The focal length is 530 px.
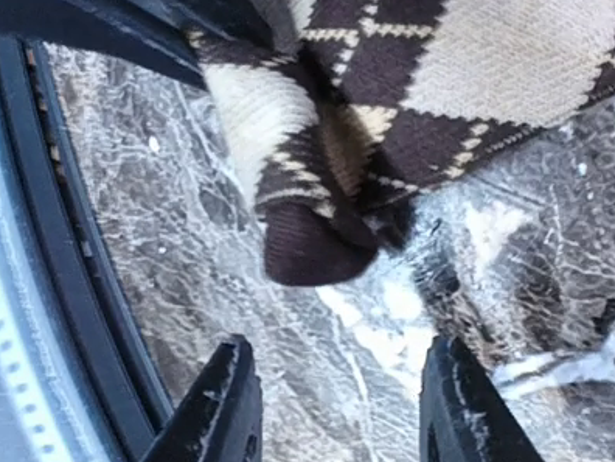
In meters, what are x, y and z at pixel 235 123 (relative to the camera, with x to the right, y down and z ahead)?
(-0.016, -0.023, 0.111)

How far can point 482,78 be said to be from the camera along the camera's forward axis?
9.9 cm

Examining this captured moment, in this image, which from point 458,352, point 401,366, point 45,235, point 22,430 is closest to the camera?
point 458,352

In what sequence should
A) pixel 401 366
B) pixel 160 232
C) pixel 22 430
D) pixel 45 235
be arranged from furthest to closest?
1. pixel 22 430
2. pixel 45 235
3. pixel 160 232
4. pixel 401 366

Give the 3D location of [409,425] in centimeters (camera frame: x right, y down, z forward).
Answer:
(2.6, 5.1, 13.2)

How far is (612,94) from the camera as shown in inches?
3.57

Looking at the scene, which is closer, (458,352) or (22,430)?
(458,352)

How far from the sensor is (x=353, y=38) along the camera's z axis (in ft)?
0.355

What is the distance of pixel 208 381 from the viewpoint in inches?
2.71

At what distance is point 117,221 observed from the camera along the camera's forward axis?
0.590 ft

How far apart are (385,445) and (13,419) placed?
21.5 cm

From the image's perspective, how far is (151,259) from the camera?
0.173 metres

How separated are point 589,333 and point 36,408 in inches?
9.39

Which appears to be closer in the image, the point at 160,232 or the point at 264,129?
the point at 264,129

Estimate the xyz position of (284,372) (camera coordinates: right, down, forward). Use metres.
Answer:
(-0.007, 0.041, 0.150)

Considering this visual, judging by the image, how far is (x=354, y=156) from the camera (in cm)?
11.5

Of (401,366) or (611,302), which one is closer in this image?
(611,302)

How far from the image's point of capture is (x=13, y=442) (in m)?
0.253

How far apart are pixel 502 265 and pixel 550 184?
0.021 meters

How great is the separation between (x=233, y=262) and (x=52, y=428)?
0.150 metres

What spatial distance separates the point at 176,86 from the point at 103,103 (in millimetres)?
38

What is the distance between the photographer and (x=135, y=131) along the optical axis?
16.9cm

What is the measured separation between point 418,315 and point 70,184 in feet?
0.464
